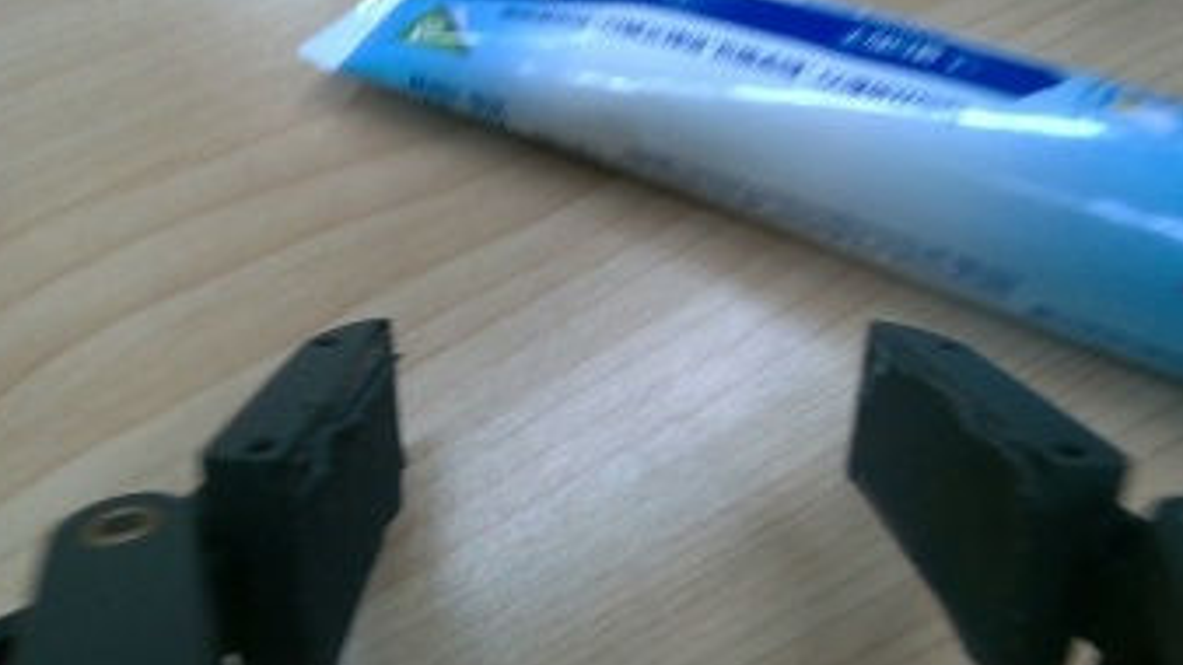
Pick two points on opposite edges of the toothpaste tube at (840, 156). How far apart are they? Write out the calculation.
Physical span ~ 3.6 cm
Opposite edges: (811, 237), (890, 20)
Span in the image = sqrt((890 - 811)**2 + (237 - 20)**2) = 231 px
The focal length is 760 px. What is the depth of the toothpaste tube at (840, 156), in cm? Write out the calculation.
Depth = focal length * physical span / span in the image = 760 * 3.6 / 231 = 11.8 cm
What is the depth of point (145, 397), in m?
0.121
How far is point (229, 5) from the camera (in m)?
0.157
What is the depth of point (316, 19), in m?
0.156
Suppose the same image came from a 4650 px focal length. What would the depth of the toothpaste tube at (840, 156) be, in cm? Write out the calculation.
Depth = focal length * physical span / span in the image = 4650 * 3.6 / 231 = 72.5 cm
